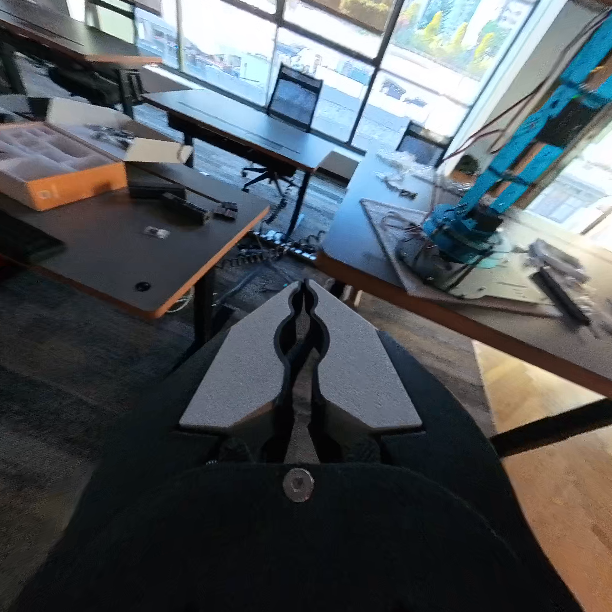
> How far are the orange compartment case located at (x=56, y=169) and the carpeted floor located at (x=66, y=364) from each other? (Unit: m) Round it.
0.81 metres
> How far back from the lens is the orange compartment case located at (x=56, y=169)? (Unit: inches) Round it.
30 inches
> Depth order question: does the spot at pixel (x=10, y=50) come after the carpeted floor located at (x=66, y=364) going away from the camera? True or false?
true
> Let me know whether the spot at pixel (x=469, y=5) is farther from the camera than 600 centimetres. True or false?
false
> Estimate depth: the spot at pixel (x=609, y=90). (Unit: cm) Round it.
26 centimetres
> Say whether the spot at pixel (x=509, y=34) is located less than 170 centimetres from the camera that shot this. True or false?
false
